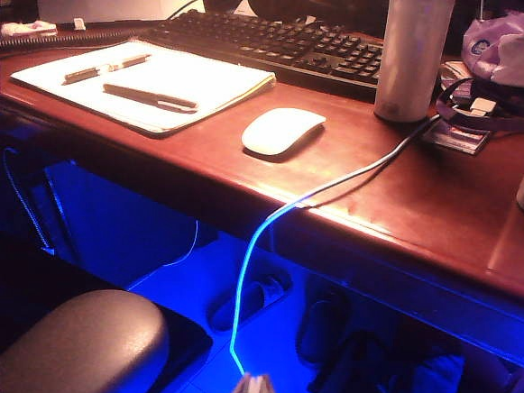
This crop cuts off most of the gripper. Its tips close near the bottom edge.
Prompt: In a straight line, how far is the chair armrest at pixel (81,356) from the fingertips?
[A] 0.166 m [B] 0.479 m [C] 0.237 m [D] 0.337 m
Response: C

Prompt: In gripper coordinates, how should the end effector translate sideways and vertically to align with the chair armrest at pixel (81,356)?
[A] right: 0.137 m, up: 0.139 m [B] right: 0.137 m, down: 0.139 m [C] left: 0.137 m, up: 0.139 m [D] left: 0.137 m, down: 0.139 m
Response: D

